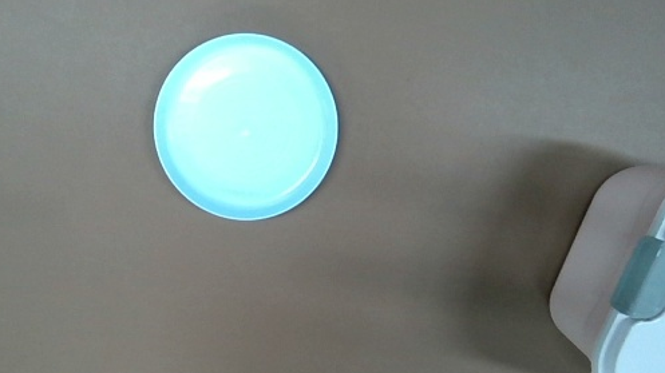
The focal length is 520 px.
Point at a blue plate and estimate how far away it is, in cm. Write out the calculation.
Position in the image: (244, 125)
Edge pixels: (153, 127), (339, 127)
Size in the image = 339 - 153 = 186 px
Real size: about 18.8 cm
Depth = focal length * real size / size in the image = 520 * 18.8 / 186 = 52.6 cm
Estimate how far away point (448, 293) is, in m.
0.576
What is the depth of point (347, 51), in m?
0.521
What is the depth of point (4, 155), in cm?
55.0
